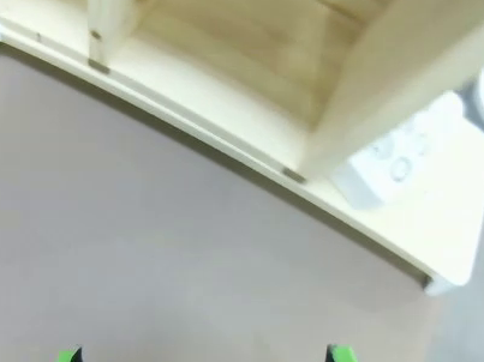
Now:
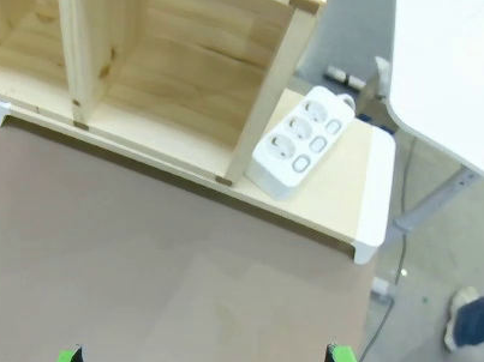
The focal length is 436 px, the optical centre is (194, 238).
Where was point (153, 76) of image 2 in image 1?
[210, 7]
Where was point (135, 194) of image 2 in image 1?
[164, 171]
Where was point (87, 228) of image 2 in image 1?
[93, 213]
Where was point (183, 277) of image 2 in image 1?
[217, 296]
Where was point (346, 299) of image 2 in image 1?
[408, 339]
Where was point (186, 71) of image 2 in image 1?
[257, 8]
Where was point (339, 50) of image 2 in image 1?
hidden
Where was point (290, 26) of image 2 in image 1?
out of view
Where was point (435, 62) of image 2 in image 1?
out of view
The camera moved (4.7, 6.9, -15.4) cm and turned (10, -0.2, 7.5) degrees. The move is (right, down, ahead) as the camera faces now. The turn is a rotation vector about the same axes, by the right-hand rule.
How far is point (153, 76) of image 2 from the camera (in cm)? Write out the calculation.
Same point in image 1: (210, 7)
Lens distortion: too large to triangulate
Depth by eye ≈ 55.3 cm
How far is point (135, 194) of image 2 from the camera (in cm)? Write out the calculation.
Same point in image 1: (164, 171)
Lens distortion: small
With the camera's turn undone = (164, 171) rotated by (-10, 0.2, -7.5) degrees = (162, 252)
Parallax in y = 252 - 194 = 58 px
Pixels from centre = 252 - 238 = 14 px
Depth = (focal length × move down - pixels from centre × move ahead) / parallax = (436 × 6.9 - 14 × (-15.4)) / 58 = (3008.4 - (-215.6)) / 58 = 3224 / 58 = 55.6 cm
